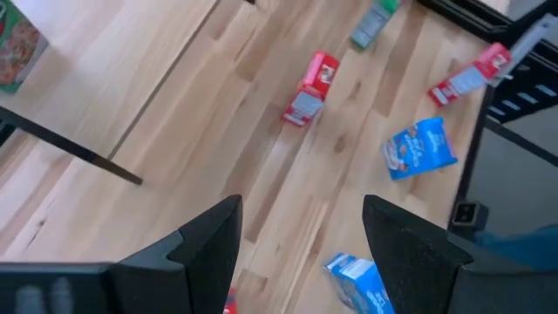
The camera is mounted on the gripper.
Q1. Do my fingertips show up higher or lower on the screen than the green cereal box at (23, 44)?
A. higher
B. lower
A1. B. lower

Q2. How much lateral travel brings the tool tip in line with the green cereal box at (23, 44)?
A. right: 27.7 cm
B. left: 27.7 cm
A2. B. left: 27.7 cm

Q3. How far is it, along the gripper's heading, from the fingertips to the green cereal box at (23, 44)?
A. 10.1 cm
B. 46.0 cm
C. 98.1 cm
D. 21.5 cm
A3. D. 21.5 cm

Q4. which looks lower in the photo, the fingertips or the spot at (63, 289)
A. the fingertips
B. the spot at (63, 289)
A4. B. the spot at (63, 289)

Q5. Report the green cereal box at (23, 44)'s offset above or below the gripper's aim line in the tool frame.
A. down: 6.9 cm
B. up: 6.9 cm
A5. B. up: 6.9 cm

